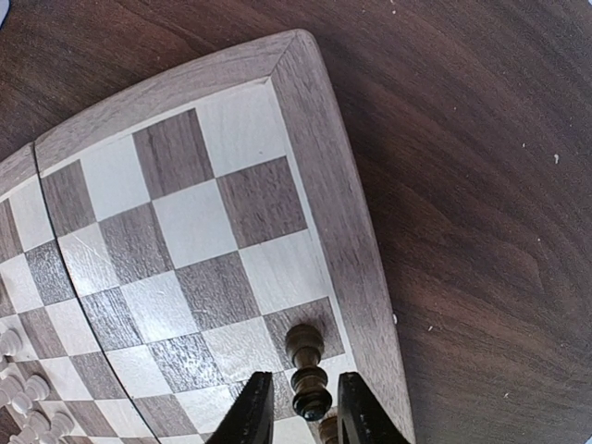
is the spot at (278,277) behind the spot at (462,412) depth-wise
No.
is the spot at (192,302) closer than 20 centimetres to the camera
Yes.
is the spot at (326,103) behind the spot at (536,295) depth-wise
No.
Give an estimate of the distance between the spot at (326,103) and the spot at (536,295). Round it.
18 centimetres.
Tell me the distance between the camera and the spot at (391,168). Round it.
15 centimetres.
Now find how far the spot at (462,412) is from the spot at (391,168). Round it.
18 centimetres.
